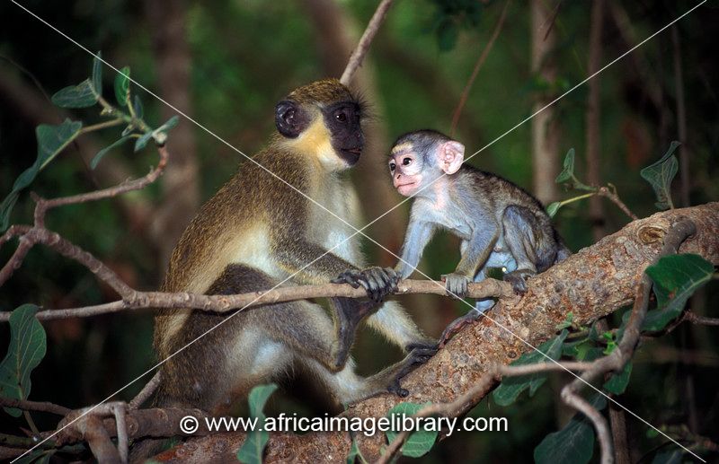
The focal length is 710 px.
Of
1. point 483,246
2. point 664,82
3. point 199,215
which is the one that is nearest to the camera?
point 483,246

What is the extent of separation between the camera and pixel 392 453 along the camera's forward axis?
2.05 meters

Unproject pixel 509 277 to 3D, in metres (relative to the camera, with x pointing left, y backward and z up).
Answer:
(-0.64, -3.06, -0.20)

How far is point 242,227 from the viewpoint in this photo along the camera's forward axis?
13.4 ft

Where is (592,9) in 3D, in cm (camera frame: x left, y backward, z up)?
(-172, -523, 164)

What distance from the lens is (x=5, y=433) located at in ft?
9.33

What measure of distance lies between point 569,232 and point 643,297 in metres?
3.25

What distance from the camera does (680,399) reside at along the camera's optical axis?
4.43m

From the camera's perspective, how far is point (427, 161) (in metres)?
3.79

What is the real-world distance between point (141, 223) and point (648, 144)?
4565mm

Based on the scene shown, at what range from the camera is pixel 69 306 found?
19.9 feet

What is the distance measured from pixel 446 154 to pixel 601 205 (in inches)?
68.6

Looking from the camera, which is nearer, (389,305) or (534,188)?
(389,305)

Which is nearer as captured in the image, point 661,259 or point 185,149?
point 661,259

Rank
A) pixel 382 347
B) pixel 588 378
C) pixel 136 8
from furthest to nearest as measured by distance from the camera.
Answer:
pixel 382 347
pixel 136 8
pixel 588 378

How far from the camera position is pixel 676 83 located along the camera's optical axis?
459 centimetres

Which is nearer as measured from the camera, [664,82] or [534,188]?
[664,82]

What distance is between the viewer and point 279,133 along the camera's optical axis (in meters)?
4.47

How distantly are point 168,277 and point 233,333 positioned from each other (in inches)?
22.4

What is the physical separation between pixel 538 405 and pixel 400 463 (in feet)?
8.43

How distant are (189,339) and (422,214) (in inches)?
55.4

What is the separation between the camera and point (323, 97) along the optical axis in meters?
4.33

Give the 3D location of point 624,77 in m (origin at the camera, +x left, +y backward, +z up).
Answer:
(-2.37, -6.36, 1.38)
